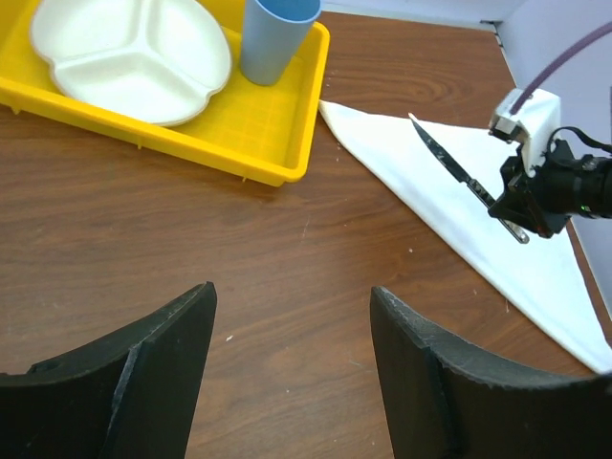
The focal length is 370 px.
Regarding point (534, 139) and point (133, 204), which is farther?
point (133, 204)

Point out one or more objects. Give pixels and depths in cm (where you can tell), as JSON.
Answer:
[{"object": "tray", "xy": [288, 143], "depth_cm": 50.6}, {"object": "silver blade", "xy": [442, 155]}]

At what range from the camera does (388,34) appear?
64.9cm

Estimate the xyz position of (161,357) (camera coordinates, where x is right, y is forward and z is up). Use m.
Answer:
(-0.038, 0.093, -0.031)

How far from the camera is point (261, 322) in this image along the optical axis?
0.43 m

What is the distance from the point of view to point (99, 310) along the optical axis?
37.5 centimetres

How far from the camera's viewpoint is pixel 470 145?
638 mm

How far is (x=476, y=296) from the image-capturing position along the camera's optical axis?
0.55 meters

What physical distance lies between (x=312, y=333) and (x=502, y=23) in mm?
813

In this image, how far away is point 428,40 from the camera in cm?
68.4

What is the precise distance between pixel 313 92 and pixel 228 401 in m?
0.38

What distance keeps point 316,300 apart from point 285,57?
0.31 meters

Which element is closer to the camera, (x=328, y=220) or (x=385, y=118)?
(x=328, y=220)

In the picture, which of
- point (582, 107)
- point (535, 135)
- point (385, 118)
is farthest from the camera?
point (582, 107)

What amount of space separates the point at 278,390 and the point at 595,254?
0.64 meters

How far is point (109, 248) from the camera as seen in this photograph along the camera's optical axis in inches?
15.54

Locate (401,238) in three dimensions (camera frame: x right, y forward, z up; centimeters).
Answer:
(12.7, 53.1, -0.9)

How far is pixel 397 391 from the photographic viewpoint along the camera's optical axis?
0.10m
